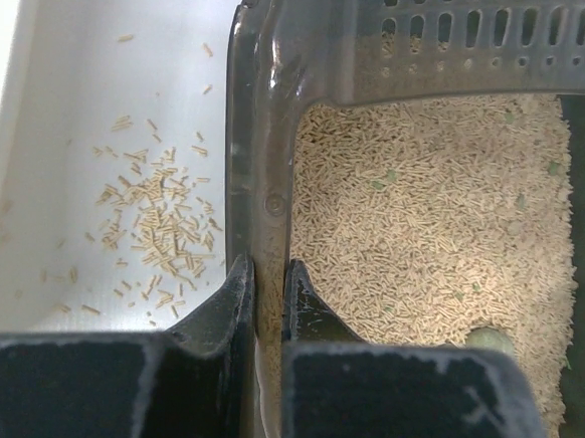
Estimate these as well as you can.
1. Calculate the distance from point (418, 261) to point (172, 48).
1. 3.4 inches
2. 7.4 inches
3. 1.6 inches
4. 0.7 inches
2
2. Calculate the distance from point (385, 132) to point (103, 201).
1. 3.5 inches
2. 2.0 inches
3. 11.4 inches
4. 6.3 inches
4
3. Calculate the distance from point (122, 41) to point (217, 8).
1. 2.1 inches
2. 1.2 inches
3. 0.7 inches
1
